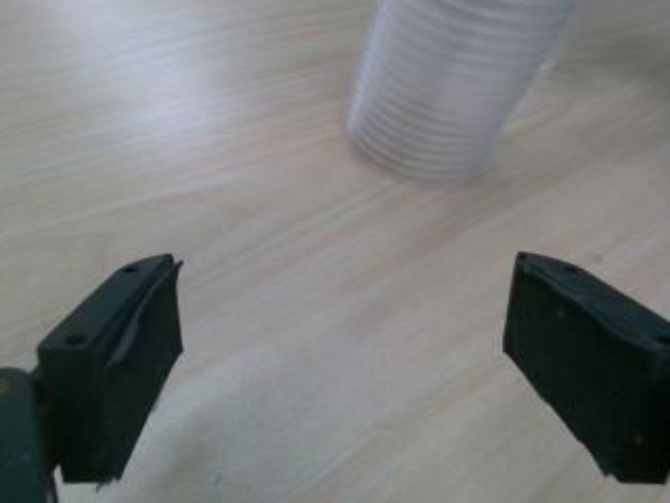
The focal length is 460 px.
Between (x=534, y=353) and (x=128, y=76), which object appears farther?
(x=128, y=76)

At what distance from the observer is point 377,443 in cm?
13.8

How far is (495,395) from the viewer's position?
156 millimetres

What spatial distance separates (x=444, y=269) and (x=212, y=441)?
0.354 feet

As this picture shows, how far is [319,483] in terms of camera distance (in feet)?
0.419

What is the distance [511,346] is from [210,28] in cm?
24.6

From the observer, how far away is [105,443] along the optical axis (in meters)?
0.064

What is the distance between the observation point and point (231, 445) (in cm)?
12.8

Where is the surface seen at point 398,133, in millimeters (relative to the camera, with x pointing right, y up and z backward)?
(26, 50, -194)

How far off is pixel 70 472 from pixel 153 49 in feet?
0.760

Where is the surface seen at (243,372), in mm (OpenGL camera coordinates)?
(-29, -38, -142)

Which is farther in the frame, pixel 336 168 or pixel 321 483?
pixel 336 168

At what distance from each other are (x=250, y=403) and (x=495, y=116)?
147mm

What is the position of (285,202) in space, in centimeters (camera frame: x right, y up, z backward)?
(-2.1, 2.1, -18.9)

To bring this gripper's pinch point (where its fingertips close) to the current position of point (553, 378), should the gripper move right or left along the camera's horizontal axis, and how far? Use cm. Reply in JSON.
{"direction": "right", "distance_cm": 4.1}

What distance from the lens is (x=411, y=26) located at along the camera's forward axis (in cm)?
16.4

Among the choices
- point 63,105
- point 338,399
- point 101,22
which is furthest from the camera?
point 101,22

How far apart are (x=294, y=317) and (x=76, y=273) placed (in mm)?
77

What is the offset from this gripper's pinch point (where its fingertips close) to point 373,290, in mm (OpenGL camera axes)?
(14, -7, -58)

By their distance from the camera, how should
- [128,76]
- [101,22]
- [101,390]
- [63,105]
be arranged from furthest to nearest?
[101,22]
[128,76]
[63,105]
[101,390]

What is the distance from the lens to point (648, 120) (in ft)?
0.946

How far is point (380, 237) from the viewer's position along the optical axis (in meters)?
0.187

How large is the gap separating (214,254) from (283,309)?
3.4 cm

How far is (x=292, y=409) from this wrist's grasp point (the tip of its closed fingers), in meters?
0.049

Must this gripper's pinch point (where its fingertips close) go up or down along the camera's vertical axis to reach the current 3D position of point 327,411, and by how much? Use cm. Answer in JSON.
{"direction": "down", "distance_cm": 4.2}

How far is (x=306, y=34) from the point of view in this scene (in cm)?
27.6

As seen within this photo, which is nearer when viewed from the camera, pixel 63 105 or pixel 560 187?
pixel 63 105
